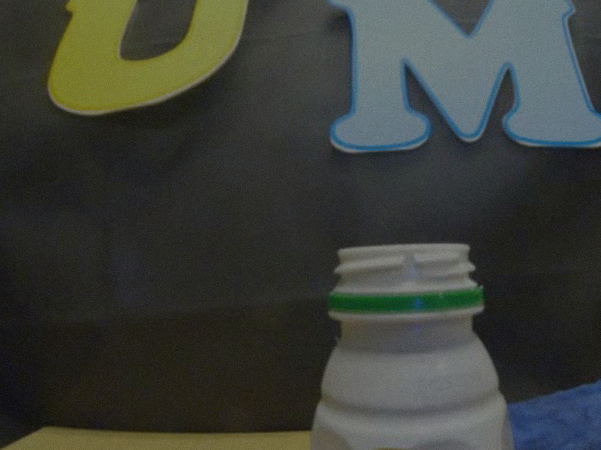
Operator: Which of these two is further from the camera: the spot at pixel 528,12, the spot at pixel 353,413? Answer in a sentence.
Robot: The spot at pixel 528,12 lies farther out.
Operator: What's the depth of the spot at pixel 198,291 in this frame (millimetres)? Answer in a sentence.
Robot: The camera is 541 mm from the spot at pixel 198,291.
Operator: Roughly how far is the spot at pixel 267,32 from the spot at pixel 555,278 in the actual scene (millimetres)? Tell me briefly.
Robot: approx 538 mm
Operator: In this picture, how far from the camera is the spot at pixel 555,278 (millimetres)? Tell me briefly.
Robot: Roughly 504 mm from the viewpoint.
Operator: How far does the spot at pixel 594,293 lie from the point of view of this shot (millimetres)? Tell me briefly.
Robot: 496 mm from the camera.
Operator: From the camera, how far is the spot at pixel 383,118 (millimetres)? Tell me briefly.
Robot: 549 mm.
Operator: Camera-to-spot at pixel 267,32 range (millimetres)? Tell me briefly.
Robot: Somewhere near 589 mm.
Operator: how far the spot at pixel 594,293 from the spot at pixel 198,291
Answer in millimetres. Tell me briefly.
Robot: Just about 505 mm.
